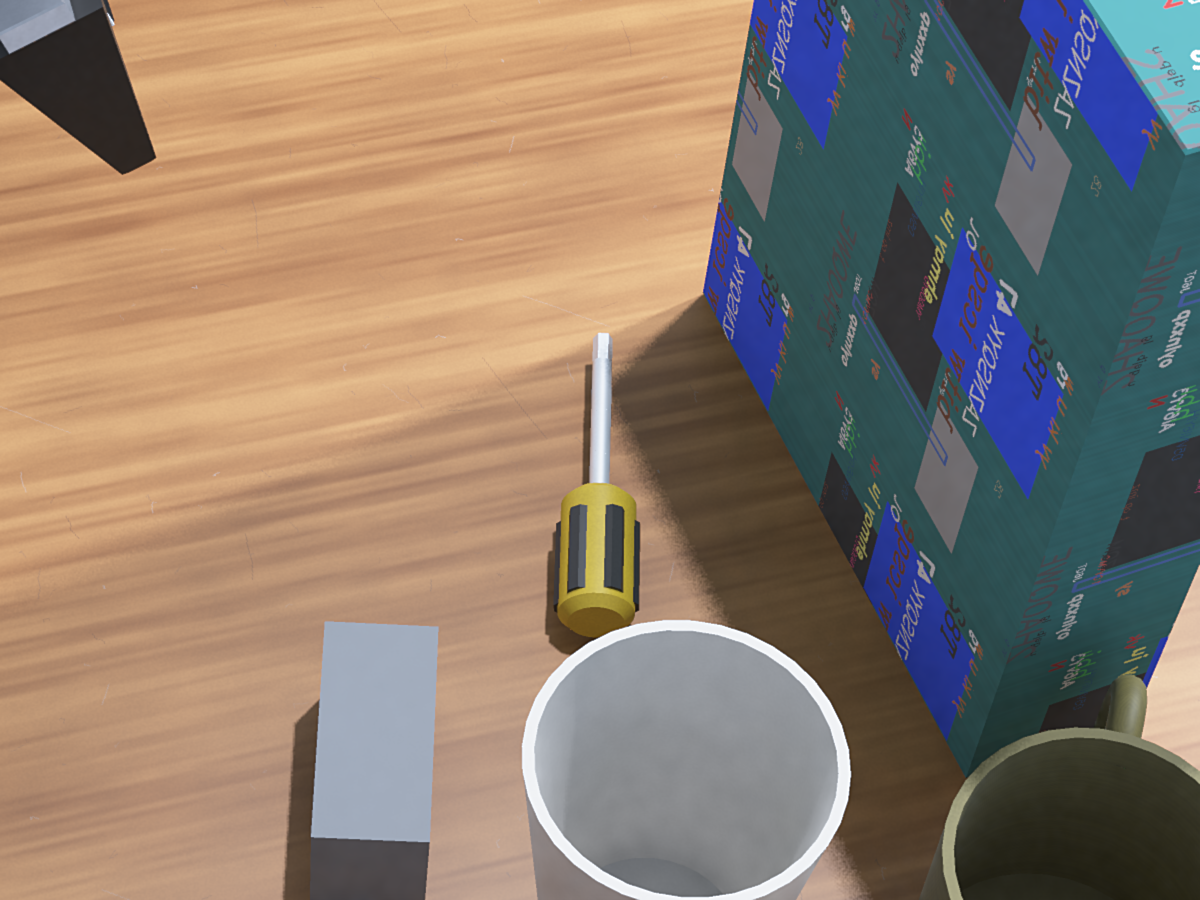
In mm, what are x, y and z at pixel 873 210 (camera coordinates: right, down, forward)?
(75, -66, 888)

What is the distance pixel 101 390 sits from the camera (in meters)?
0.998

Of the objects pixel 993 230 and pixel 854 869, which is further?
pixel 854 869

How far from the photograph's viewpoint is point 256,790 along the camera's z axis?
0.923m

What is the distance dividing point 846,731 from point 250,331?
0.227m

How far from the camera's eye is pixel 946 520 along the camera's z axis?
90.2cm

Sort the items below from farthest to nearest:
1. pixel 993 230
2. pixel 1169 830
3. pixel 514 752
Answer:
pixel 514 752, pixel 1169 830, pixel 993 230

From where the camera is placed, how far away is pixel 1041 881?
922 mm

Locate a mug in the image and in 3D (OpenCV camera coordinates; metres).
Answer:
(1075, 816), at (0.131, 0.101, 0.895)

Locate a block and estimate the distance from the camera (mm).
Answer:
(374, 762), 885 mm

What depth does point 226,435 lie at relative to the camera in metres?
0.993

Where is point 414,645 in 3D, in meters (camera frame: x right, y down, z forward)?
(-0.052, 0.055, 0.907)

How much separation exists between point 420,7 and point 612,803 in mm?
330

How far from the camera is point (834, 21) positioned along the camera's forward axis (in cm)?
87.7

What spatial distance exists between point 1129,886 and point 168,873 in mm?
269

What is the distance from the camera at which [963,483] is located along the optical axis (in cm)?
88.3

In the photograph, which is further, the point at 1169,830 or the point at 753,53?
the point at 753,53

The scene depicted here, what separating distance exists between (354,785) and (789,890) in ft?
0.444

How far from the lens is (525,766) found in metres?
0.813
